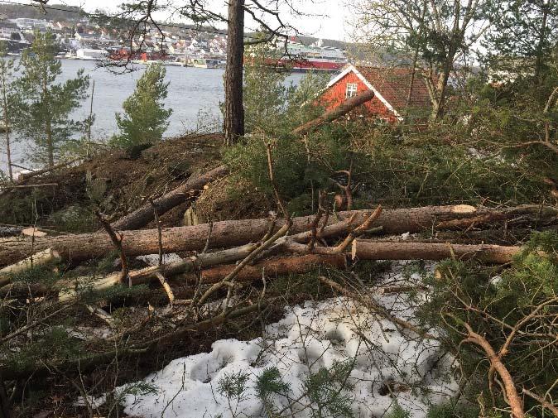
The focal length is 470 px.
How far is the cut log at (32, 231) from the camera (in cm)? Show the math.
Edge pixels: (21, 231), (47, 233)
Actual span ≈ 27.5 cm
Span in the image = sqrt((47 - 21)^2 + (233 - 231)^2) = 26 px
Depth = focal length * actual span / span in the image = 470 * 27.5 / 26 = 497.1 cm
